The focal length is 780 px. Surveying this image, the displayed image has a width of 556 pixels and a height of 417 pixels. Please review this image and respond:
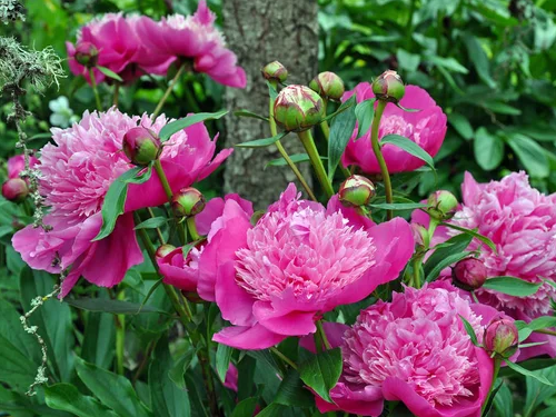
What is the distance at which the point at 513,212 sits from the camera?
949 mm

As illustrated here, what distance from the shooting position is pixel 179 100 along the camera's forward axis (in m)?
2.23

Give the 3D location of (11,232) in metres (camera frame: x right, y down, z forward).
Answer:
(-0.43, 0.04, 1.28)

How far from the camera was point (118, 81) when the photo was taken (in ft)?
4.37

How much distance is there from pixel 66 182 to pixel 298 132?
265 millimetres

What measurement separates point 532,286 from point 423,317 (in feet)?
0.57

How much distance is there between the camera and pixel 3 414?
133 centimetres

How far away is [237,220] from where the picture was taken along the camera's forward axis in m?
0.76

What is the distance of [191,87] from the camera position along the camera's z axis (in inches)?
90.6

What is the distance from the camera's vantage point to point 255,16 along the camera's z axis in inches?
65.6

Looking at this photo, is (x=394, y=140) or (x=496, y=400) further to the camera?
(x=496, y=400)

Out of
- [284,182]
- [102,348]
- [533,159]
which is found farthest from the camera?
[533,159]

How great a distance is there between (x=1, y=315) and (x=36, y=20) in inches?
65.9

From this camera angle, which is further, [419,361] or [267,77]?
[267,77]

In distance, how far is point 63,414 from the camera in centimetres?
116

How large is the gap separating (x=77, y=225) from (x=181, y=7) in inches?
56.6

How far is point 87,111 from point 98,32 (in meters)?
0.51

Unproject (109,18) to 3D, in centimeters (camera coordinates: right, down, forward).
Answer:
(-29, -33, 136)

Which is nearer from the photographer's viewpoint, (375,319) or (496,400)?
(375,319)

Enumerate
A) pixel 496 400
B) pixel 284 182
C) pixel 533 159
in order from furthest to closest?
pixel 533 159, pixel 284 182, pixel 496 400

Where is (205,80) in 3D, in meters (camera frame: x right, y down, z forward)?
(-0.20, -0.36, 2.17)

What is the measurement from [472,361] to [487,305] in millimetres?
112

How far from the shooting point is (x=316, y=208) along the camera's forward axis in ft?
2.58
